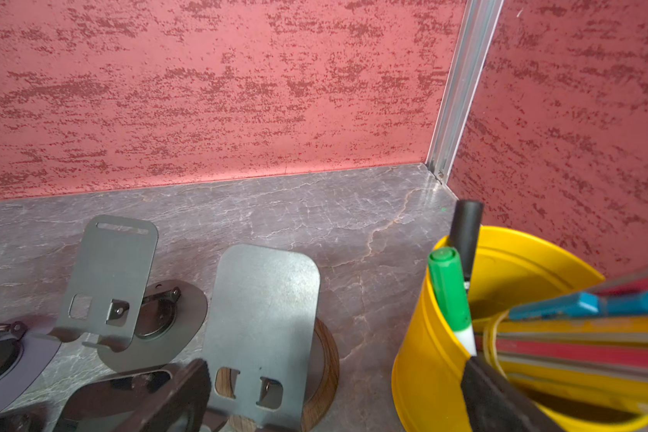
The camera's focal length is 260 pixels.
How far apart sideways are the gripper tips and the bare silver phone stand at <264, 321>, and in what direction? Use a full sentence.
The TCP must translate sideways to align with the bare silver phone stand at <264, 321>, by 3.9 cm left.
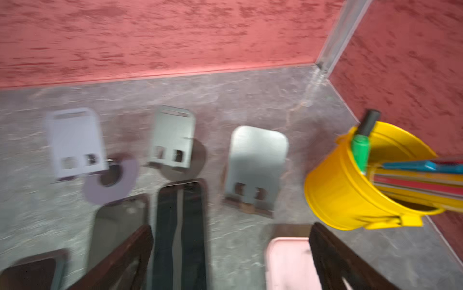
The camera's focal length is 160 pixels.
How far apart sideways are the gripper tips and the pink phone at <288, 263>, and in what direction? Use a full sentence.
The TCP must translate sideways to align with the pink phone at <288, 263>, by 7.0 cm right.
